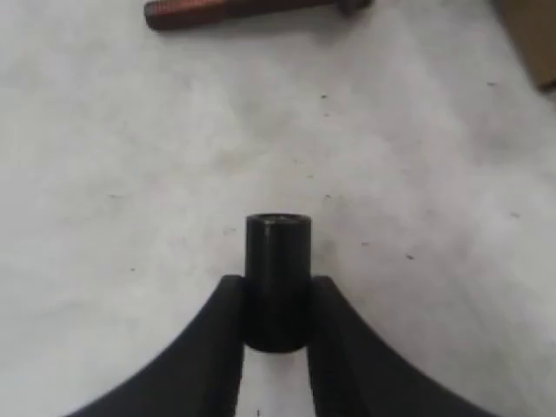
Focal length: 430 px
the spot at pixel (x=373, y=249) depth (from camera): 14.7 centimeters
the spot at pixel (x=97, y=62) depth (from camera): 14.7 centimeters
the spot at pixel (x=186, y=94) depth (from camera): 14.7 centimeters
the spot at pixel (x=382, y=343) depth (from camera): 8.4 centimeters
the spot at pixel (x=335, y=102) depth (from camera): 14.6 centimeters
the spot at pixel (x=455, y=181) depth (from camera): 14.6 centimeters
